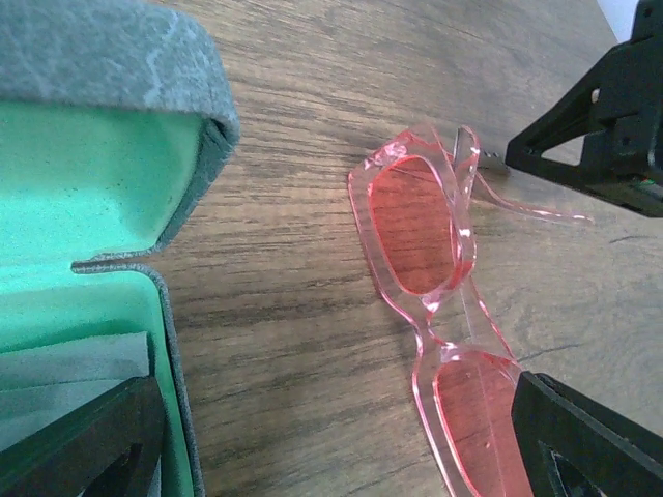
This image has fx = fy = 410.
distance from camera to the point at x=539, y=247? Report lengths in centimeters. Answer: Roughly 23.2 cm.
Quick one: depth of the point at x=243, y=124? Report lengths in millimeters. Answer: Roughly 157 mm.
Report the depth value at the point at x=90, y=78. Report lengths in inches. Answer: Roughly 1.8 in.
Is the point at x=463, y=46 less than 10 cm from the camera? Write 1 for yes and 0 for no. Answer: 0
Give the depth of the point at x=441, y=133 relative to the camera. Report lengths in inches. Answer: Roughly 8.8 in.
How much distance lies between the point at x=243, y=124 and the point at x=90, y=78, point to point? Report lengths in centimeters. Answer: Roughly 11.6 cm.
